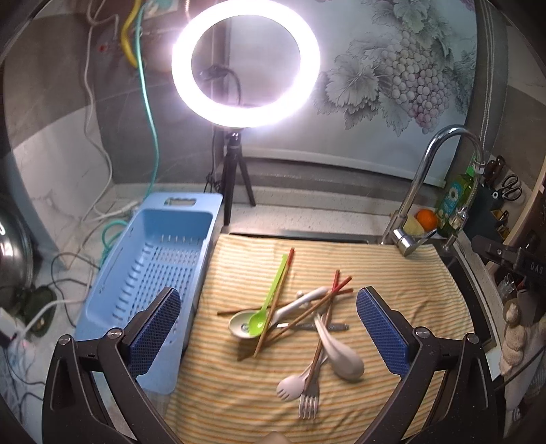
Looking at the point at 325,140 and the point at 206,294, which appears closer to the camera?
the point at 206,294

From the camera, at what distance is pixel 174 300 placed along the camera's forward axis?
0.326ft

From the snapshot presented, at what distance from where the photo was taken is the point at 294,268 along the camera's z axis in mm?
366

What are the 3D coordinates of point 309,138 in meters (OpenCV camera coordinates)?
(0.105, -0.230, 0.505)

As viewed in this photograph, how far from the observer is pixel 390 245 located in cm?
42.3

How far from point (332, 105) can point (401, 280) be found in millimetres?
430

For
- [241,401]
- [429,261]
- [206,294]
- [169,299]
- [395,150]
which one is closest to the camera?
[169,299]

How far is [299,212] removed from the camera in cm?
54.8

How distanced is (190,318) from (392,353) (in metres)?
0.279

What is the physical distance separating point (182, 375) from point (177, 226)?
0.958 feet

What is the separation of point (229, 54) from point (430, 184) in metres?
0.741

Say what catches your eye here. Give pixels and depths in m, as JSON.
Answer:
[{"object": "striped cloth", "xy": [392, 273], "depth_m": 0.360}, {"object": "blue basket", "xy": [146, 273], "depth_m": 0.354}, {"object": "fork", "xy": [309, 398], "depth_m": 0.200}]

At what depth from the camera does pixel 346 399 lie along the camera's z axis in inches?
7.67

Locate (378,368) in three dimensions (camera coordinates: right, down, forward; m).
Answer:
(0.160, 0.205, 0.226)

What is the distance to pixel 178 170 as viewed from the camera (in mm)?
508

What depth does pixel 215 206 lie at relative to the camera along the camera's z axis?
407 mm

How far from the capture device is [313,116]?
46.5 centimetres

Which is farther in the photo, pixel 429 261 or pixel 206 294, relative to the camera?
pixel 429 261
